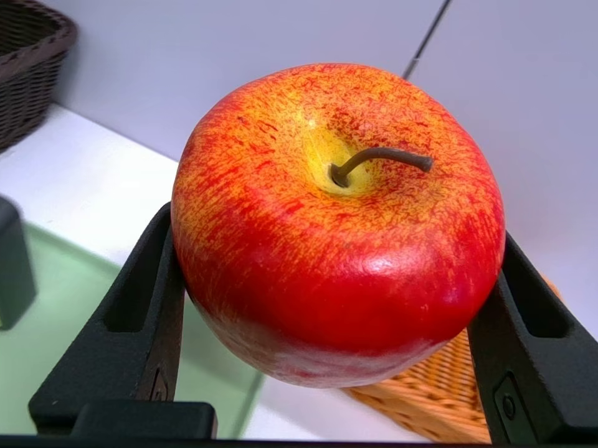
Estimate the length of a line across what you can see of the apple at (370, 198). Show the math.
Real size ≈ 6.9 cm
Edges: (197, 306), (470, 136)
Size in pixels = sqrt((470 - 197)^2 + (306 - 136)^2) = 322 px
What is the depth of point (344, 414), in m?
0.317
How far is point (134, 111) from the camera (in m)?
0.439
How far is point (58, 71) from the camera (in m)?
0.399
